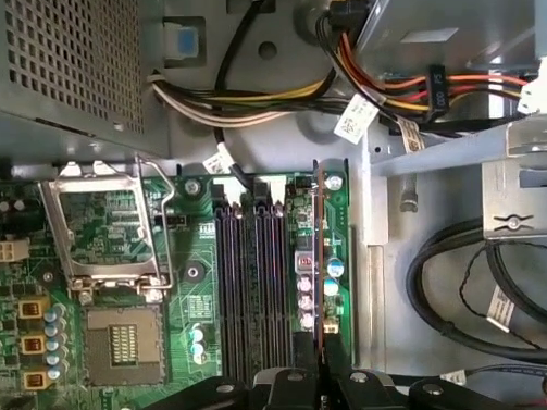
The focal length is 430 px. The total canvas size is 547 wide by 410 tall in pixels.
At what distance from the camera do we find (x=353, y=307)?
0.752 feet

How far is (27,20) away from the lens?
0.341 ft

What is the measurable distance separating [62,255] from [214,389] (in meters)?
0.140

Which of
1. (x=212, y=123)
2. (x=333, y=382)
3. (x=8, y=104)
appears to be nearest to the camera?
(x=8, y=104)

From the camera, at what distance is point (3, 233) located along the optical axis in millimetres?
220

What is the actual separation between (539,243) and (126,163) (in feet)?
0.620

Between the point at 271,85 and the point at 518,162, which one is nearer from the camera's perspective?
the point at 518,162

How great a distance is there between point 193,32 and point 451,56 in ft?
0.425

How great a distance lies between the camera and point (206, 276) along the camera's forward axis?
221 mm

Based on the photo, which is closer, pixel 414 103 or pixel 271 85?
pixel 414 103

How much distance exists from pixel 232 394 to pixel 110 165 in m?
0.130

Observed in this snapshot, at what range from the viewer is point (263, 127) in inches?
8.96

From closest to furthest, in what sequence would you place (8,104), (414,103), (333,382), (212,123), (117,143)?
(8,104) < (333,382) < (117,143) < (414,103) < (212,123)

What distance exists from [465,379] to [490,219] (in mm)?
92

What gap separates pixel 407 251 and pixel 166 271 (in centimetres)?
12.8

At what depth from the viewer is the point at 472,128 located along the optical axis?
0.198 m

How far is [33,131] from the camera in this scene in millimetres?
119

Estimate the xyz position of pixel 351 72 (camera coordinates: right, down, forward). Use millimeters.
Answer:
(33, -56, 180)

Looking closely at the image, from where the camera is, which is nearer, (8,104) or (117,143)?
(8,104)

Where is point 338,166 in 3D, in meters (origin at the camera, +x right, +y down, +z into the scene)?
(0.034, -0.020, 0.225)

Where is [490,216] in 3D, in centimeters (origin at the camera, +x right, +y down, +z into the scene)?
(9.1, 0.5, 17.5)

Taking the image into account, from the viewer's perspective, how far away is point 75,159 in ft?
0.631

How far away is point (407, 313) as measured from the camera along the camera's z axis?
23.3cm
